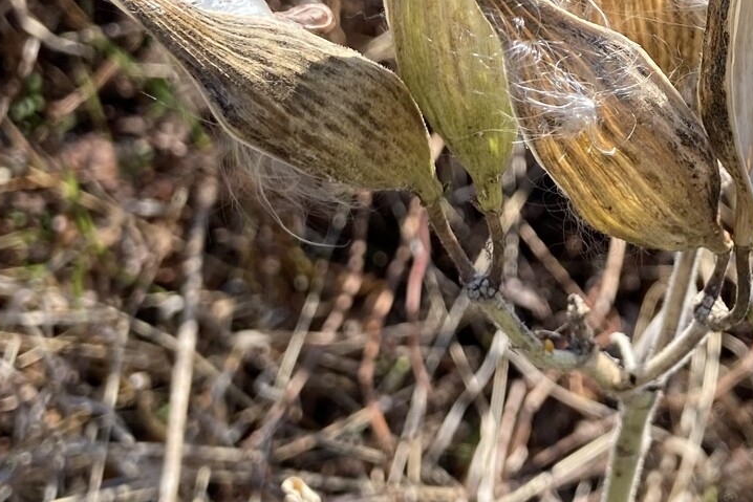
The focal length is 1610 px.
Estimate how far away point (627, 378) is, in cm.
25.1
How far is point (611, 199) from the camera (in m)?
0.226
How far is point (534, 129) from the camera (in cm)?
22.2
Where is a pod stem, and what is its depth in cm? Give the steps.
Pixel: (451, 242)
Endpoints: (432, 203), (471, 283)
Apparent size = √((471 − 432)² + (283 − 203)²) = 89 px
Real size ≈ 1.3 cm
Distance from the camera = focal length × real size / apparent size = 1610 × 1.3 / 89 = 23.5 cm
